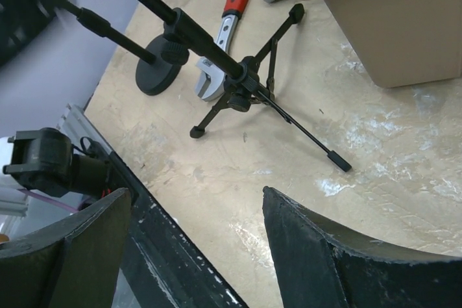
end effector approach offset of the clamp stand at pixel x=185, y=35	12.2 cm
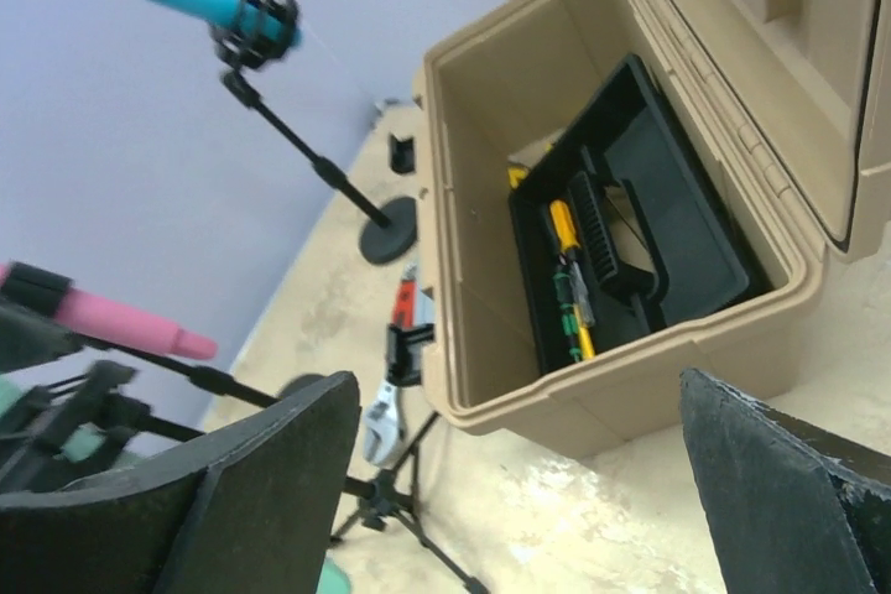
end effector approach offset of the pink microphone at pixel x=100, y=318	20.9 cm
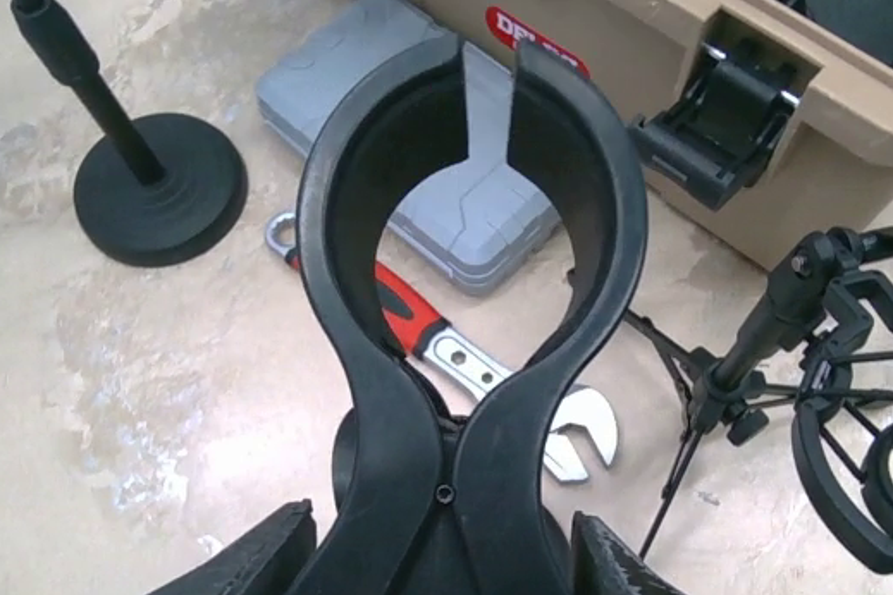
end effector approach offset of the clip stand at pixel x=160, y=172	33.6 cm
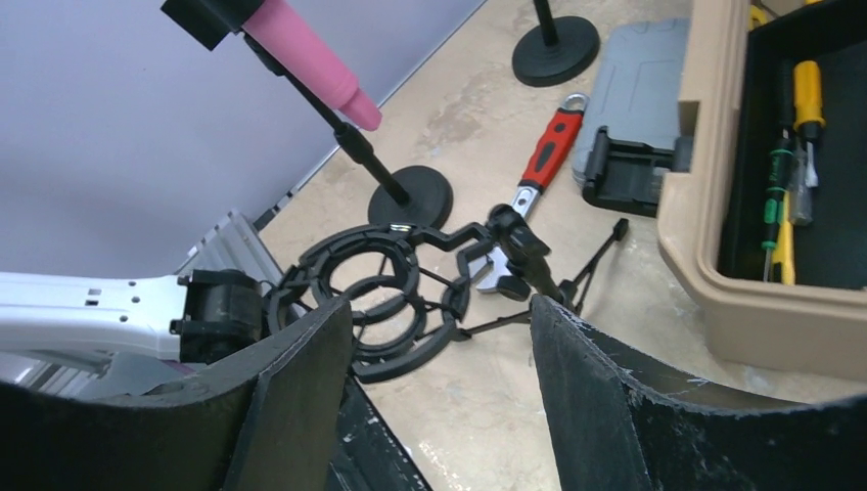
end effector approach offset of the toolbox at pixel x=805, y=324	2.6 cm
